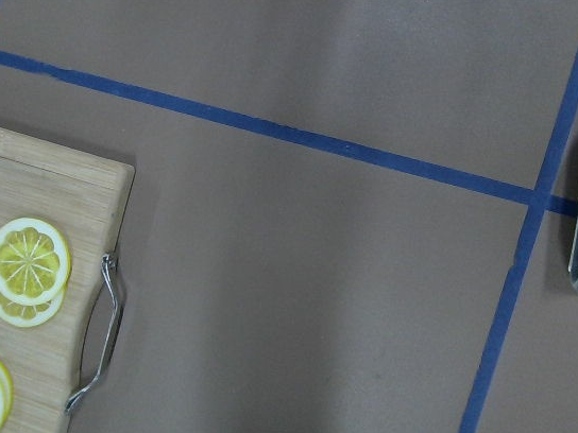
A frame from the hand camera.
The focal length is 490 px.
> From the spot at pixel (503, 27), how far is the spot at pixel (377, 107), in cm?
My estimate is 9.1 cm.
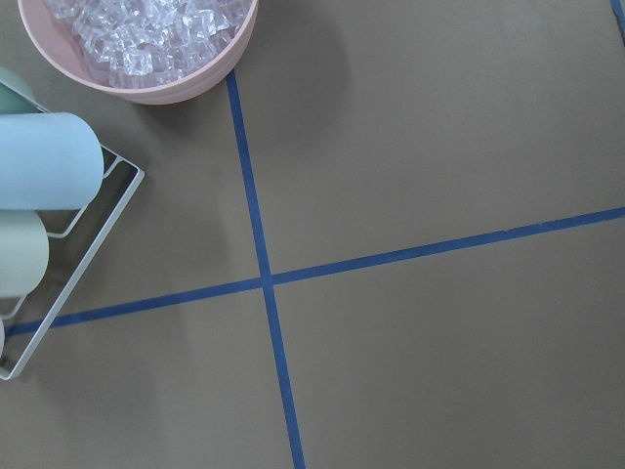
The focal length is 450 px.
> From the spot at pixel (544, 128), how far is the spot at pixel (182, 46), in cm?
My estimate is 35.3 cm.
